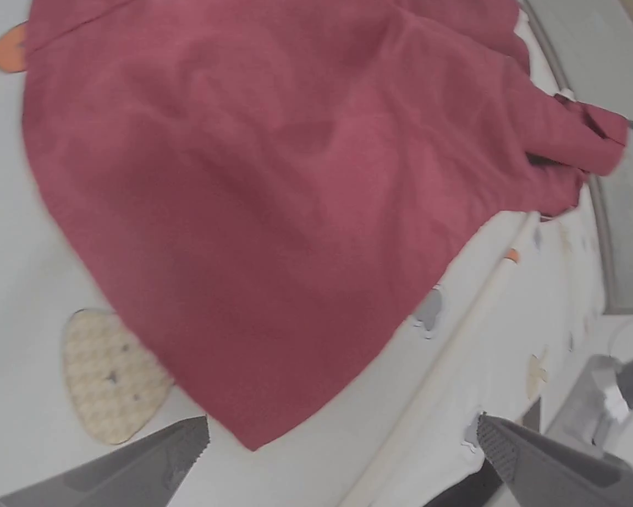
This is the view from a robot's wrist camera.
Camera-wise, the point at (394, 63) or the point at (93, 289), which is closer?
The point at (93, 289) is closer to the camera.
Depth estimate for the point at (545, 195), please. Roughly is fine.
It's about 28 cm away.
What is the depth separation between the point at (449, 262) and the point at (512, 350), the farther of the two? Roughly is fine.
5 cm, approximately.
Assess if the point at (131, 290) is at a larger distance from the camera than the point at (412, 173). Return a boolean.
false
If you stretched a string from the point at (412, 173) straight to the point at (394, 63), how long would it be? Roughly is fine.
About 9 cm, straight-line.
